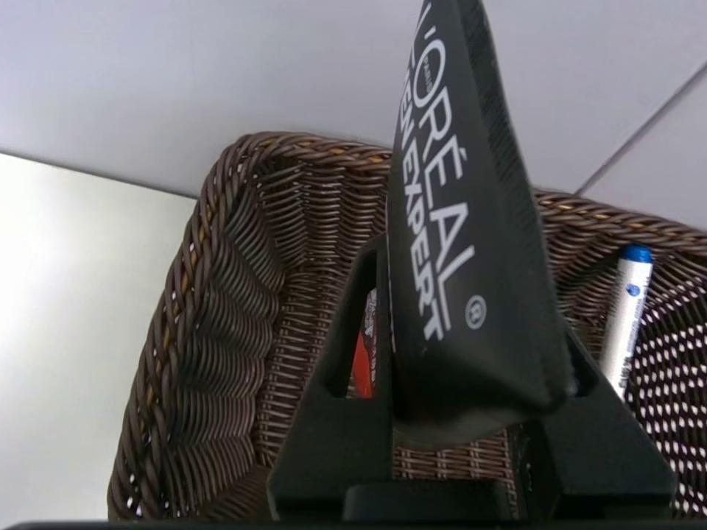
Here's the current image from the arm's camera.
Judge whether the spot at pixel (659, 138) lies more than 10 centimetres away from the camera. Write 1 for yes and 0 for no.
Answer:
1
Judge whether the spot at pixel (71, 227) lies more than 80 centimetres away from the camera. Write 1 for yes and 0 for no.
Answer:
0
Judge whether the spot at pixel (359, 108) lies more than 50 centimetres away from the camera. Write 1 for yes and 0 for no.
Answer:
0
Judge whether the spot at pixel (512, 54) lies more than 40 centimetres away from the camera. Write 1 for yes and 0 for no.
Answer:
0
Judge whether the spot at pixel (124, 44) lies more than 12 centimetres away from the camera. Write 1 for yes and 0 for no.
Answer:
1
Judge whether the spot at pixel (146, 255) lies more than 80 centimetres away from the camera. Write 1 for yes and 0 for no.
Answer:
0
